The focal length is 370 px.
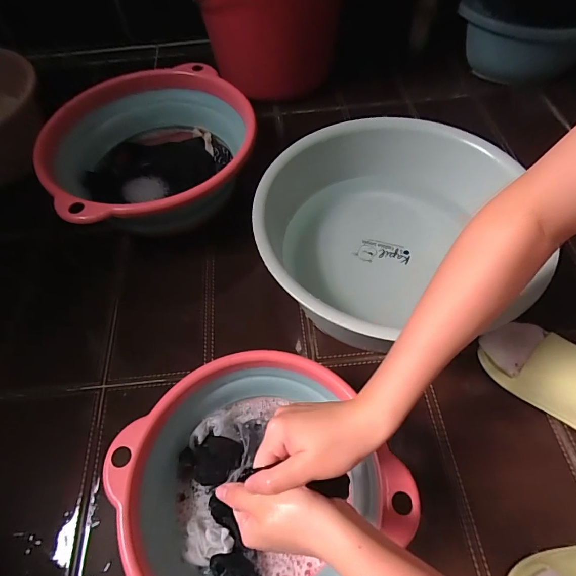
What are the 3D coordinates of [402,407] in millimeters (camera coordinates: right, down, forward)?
(88, 92, 287)

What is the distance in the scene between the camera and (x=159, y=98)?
73.8 cm

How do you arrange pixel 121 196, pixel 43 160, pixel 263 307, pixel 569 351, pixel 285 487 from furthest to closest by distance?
1. pixel 263 307
2. pixel 121 196
3. pixel 43 160
4. pixel 569 351
5. pixel 285 487

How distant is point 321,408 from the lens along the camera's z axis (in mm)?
309

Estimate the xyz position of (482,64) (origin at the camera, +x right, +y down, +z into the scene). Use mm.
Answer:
(453, -522, 873)

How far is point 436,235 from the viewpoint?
0.607 meters

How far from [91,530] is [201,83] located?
2.394ft

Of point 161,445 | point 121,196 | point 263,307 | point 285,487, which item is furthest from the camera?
point 263,307

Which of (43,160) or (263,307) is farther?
(263,307)

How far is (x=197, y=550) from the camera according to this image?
38.9 cm

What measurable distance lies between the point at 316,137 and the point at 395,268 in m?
0.243

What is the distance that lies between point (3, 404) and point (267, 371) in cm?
39.0

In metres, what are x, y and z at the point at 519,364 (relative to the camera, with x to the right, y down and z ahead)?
(0.311, 0.103, 0.503)

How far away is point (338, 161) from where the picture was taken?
62.4 centimetres

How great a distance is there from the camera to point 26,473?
522mm

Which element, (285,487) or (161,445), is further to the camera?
(161,445)

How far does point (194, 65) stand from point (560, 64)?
790 millimetres

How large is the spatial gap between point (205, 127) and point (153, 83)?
0.395ft

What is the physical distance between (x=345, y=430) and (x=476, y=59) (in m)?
0.958

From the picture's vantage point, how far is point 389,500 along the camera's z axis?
1.178 feet

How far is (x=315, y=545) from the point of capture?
0.262 m

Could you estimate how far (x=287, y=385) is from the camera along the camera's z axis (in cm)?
46.9

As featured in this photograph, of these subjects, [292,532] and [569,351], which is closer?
[292,532]
